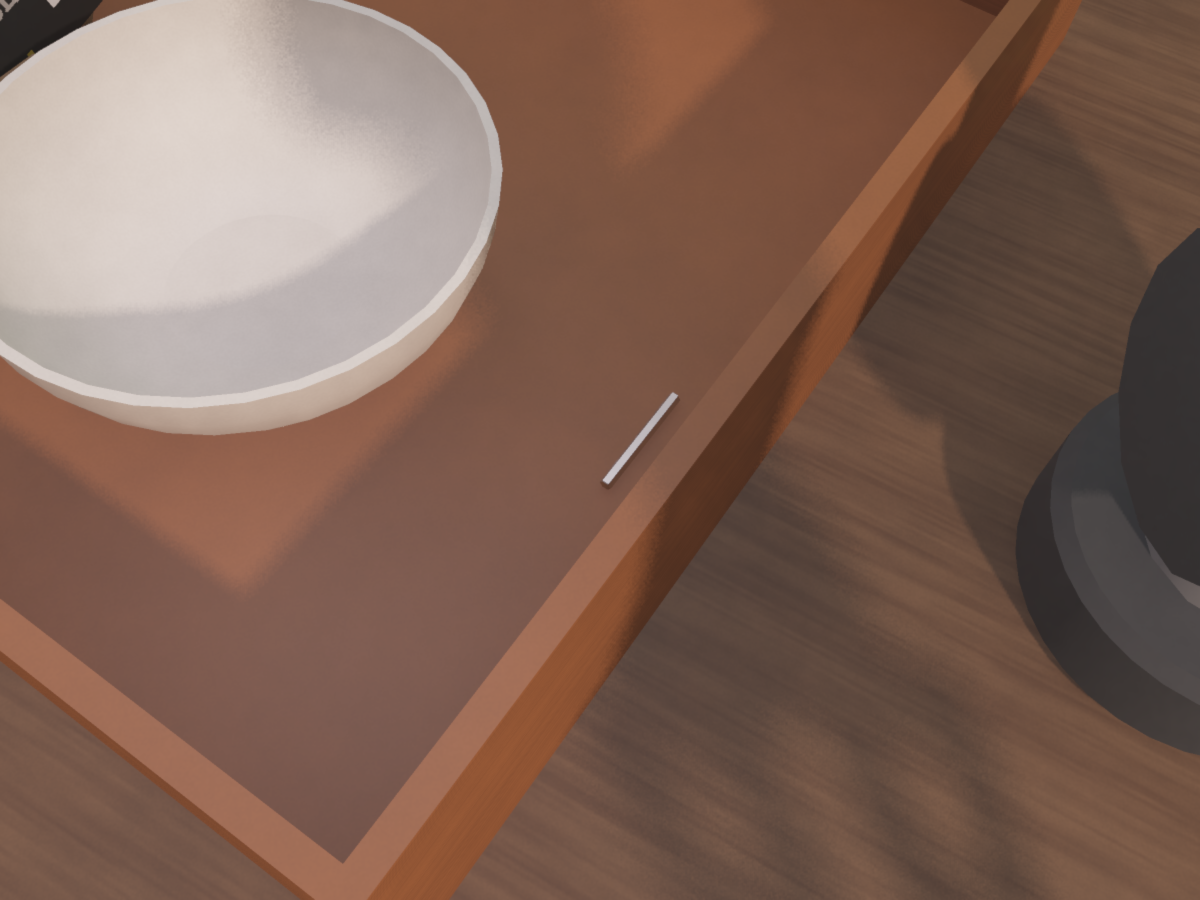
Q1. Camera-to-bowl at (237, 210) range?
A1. It's 38.2 cm away.

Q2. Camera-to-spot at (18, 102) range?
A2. It's 34.2 cm away.

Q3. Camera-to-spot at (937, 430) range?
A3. It's 35.7 cm away.

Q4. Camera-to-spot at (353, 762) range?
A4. It's 29.7 cm away.

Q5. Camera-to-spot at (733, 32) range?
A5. It's 44.0 cm away.

